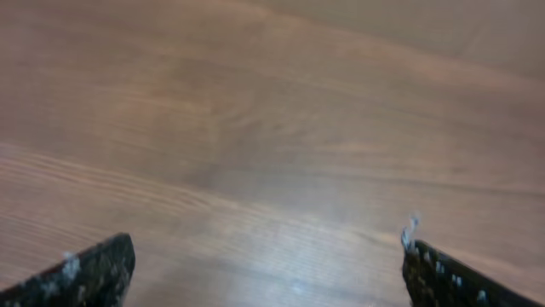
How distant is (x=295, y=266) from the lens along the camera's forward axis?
0.996ft

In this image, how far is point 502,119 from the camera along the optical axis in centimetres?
46.0

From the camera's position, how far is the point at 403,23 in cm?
49.4

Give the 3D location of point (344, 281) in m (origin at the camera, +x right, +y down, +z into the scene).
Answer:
(0.078, 0.140, 0.303)

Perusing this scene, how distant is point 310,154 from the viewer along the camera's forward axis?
37.5 centimetres

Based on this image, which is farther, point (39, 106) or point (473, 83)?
point (473, 83)

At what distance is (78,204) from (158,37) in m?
0.28

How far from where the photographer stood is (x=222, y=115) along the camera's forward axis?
1.262 ft

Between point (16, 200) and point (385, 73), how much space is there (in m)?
0.54

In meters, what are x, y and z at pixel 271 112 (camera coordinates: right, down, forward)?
(-0.003, -0.060, 0.400)

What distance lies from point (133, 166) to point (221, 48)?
23.6 cm

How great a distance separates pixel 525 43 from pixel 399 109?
0.28m

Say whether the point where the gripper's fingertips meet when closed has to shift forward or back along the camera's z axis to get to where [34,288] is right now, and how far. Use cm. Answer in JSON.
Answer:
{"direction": "back", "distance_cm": 3.7}

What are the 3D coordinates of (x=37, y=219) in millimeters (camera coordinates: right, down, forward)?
(-249, 69, 290)

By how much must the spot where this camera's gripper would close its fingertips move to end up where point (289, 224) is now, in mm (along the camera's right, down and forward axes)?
(19, 49, 229)

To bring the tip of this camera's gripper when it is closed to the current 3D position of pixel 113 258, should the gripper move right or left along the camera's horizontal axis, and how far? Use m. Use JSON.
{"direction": "left", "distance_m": 0.047}

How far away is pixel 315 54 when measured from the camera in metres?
0.47

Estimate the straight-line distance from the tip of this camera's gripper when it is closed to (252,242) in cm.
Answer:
22.5

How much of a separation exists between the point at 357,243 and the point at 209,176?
0.19 m

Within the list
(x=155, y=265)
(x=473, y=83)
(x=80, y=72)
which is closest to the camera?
(x=155, y=265)

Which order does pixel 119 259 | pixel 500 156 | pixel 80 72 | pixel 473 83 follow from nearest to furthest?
pixel 119 259
pixel 80 72
pixel 500 156
pixel 473 83

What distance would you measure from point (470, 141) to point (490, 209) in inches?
4.28

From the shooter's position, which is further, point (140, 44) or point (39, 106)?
point (140, 44)

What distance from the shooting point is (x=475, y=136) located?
434 millimetres

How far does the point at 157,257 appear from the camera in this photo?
0.29 meters

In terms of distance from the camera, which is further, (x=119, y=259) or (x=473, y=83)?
(x=473, y=83)

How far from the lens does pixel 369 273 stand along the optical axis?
31.1cm
